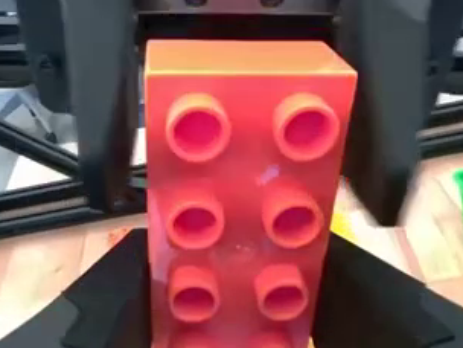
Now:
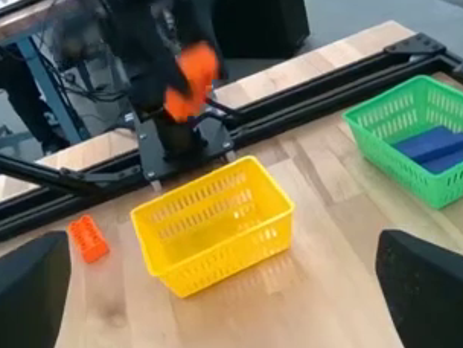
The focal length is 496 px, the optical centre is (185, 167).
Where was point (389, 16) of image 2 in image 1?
out of view
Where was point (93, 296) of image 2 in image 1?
hidden
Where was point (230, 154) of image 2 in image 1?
hidden
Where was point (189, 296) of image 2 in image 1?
out of view
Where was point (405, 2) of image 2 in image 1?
out of view
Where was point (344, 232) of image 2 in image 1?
hidden
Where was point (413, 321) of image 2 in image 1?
on the gripper
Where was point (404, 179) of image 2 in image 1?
out of view
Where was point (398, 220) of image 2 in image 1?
out of view
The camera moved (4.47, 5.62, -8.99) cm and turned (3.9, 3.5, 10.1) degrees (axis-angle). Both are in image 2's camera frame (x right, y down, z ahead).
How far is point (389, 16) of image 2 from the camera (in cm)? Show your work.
Match in image 1: out of view, so can't triangulate
Depth ≈ 275.9 cm
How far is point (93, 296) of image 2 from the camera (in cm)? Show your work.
Match in image 1: hidden, so can't triangulate
Depth ≈ 54.5 cm
